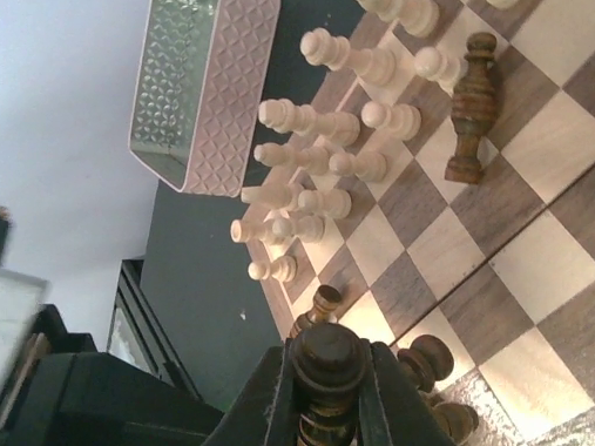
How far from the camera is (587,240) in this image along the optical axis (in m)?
0.148

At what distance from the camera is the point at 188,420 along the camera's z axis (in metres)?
0.133

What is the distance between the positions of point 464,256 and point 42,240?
1.858 ft

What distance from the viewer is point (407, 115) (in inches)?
7.97

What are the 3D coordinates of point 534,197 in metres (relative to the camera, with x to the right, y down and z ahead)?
(0.086, -0.009, 0.162)

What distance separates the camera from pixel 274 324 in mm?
342

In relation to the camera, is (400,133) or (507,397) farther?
(400,133)

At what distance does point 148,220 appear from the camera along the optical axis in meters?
0.653

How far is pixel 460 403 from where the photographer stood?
0.185 m

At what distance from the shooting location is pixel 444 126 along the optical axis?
0.196m

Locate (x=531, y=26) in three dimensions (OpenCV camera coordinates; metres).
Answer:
(0.087, -0.073, 0.165)

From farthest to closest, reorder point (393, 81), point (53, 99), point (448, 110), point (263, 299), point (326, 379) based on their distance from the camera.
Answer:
1. point (53, 99)
2. point (263, 299)
3. point (393, 81)
4. point (448, 110)
5. point (326, 379)

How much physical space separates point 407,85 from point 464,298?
10.2cm

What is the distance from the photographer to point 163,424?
0.426 feet

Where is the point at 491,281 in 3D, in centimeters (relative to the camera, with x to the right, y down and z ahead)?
(7.5, 2.2, 17.6)

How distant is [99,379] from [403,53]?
18.6 cm

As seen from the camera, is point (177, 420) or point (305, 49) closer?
point (177, 420)

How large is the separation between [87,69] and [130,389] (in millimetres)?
508

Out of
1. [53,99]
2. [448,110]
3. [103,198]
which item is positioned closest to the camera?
[448,110]

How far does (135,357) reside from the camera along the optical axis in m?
0.590

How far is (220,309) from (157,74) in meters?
0.256

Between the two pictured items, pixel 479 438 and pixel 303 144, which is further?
pixel 303 144

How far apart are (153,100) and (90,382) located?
16.24 inches
